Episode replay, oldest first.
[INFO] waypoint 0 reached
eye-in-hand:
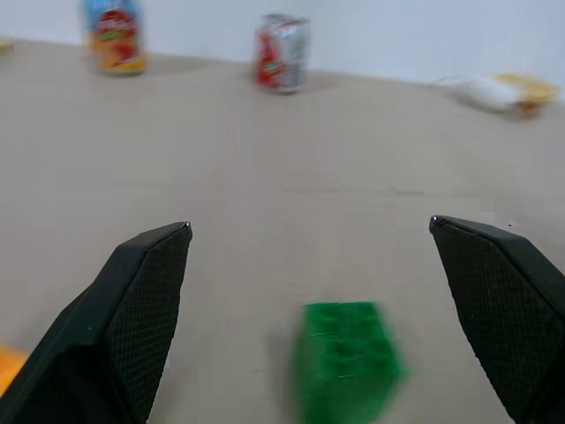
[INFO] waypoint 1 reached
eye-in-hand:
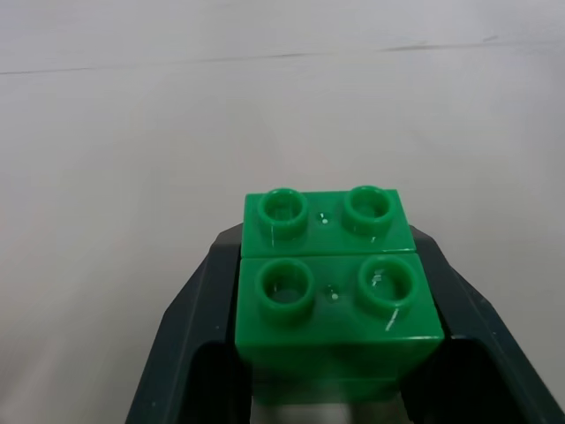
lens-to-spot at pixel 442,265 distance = 70 millimeters
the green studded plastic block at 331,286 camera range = 63 millimeters
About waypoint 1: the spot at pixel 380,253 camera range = 68 millimeters
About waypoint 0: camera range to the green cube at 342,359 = 126 millimeters
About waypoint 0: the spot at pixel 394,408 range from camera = 143 millimeters
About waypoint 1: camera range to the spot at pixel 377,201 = 73 millimeters
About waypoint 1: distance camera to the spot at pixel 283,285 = 64 millimeters
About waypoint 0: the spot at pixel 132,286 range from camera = 65 millimeters
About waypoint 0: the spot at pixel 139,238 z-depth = 81 millimeters
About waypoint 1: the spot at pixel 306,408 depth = 78 millimeters
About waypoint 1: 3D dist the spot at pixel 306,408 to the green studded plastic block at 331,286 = 34 millimeters
